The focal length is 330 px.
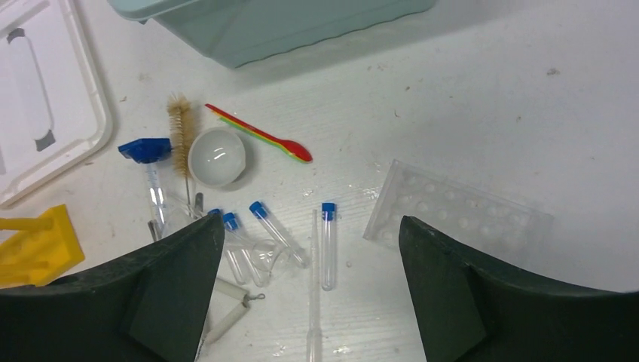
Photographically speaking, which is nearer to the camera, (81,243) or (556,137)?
(556,137)

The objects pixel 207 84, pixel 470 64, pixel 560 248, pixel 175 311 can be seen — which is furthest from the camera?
pixel 207 84

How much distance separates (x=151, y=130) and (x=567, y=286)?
16.61 inches

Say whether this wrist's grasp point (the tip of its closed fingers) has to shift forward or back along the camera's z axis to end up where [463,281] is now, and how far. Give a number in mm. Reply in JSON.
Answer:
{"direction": "back", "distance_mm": 65}

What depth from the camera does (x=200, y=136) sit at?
350mm

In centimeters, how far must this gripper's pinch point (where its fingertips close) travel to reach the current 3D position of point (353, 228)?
17.9

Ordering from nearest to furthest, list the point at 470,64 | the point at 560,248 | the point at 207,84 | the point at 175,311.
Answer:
the point at 175,311 → the point at 560,248 → the point at 470,64 → the point at 207,84

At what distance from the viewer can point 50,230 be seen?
39.0cm

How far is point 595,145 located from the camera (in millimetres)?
284

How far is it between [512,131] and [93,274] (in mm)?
331

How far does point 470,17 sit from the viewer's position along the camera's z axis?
1.071ft

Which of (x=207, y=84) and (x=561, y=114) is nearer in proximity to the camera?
(x=561, y=114)

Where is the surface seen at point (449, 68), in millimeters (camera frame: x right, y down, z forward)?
(132, -112, 324)

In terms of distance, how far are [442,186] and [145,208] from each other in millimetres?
328

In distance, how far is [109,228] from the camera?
15.28 inches

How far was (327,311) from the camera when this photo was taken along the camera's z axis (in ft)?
1.035

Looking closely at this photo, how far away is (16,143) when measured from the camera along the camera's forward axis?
1.443 feet

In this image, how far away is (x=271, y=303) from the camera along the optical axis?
32.9cm

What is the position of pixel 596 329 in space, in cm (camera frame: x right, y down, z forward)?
(4.2, 2.3, 4.9)

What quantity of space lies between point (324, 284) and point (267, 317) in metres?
0.069

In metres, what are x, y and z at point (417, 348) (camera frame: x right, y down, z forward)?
(0.091, 0.150, 0.292)

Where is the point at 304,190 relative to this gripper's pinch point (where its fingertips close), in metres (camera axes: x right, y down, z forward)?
(-0.010, -0.008, 0.189)

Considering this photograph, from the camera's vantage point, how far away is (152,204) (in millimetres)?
379

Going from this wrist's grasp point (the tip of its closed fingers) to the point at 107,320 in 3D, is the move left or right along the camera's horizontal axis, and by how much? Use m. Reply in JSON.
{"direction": "left", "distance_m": 0.039}

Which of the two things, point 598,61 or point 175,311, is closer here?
point 175,311

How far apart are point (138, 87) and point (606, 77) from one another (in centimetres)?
50.1

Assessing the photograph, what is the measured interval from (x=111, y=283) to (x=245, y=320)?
29.1 cm
